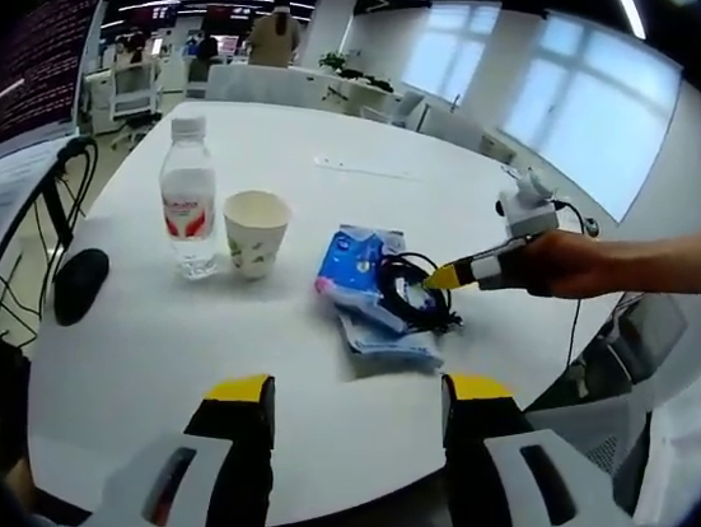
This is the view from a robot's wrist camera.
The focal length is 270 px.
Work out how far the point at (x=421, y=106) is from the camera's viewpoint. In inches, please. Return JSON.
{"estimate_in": 108.1}

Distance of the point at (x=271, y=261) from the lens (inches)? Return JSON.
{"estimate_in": 11.3}

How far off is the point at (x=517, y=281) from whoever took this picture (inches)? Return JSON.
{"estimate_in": 10.6}

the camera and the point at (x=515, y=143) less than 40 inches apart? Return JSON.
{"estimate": false}

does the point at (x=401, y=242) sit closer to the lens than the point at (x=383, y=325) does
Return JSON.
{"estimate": false}

